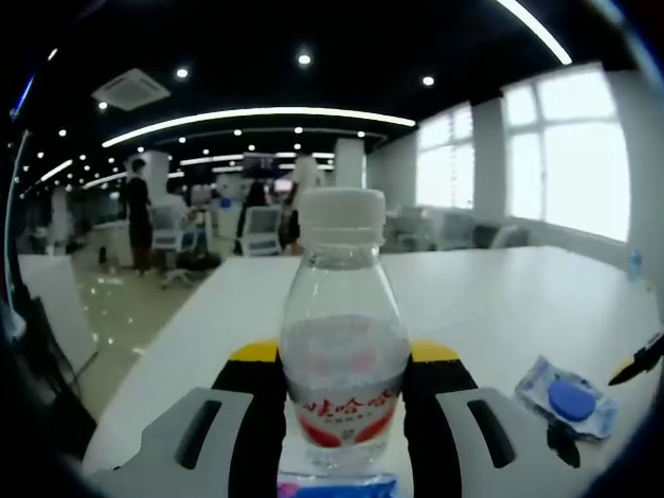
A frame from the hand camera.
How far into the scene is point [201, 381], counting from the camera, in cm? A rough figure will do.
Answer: about 25 cm
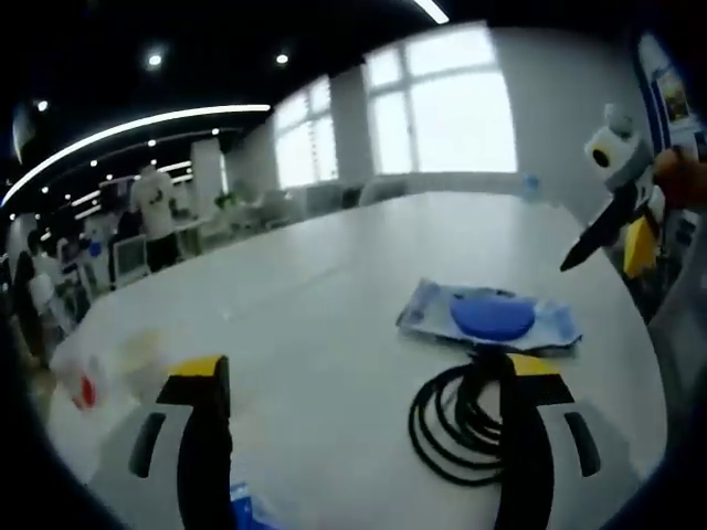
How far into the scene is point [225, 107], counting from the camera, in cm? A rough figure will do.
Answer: about 286 cm
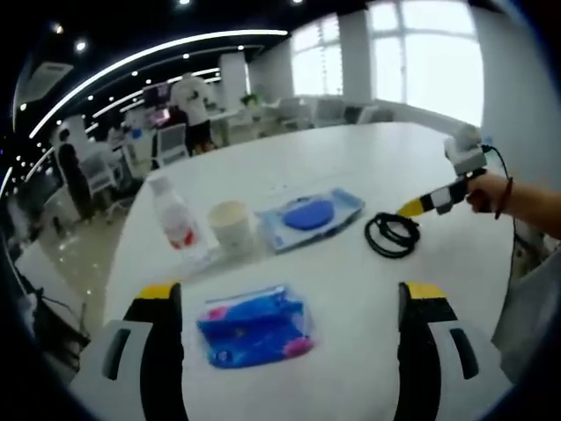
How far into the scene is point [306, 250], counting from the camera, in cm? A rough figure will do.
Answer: about 32 cm
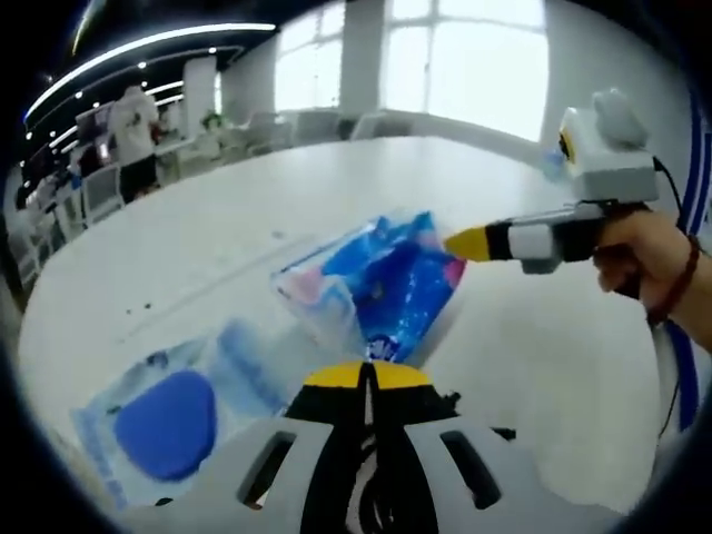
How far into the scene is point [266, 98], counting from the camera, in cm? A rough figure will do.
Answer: about 340 cm
